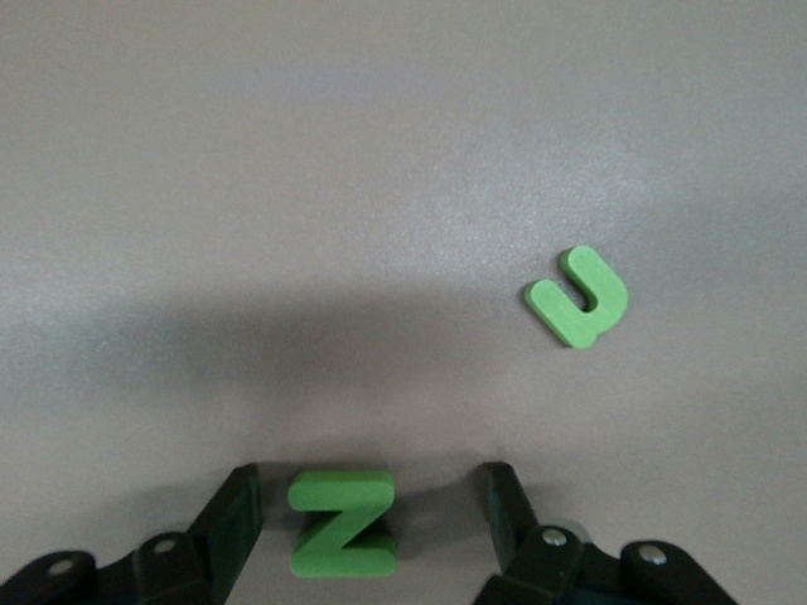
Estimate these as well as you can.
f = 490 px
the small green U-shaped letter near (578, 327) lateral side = right
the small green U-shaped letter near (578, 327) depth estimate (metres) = 0.141
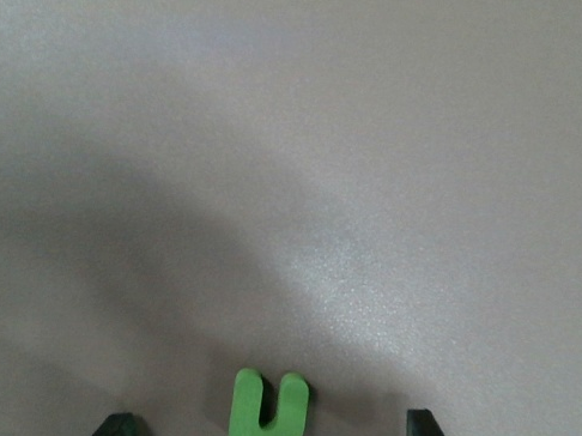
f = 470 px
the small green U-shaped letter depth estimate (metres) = 0.142
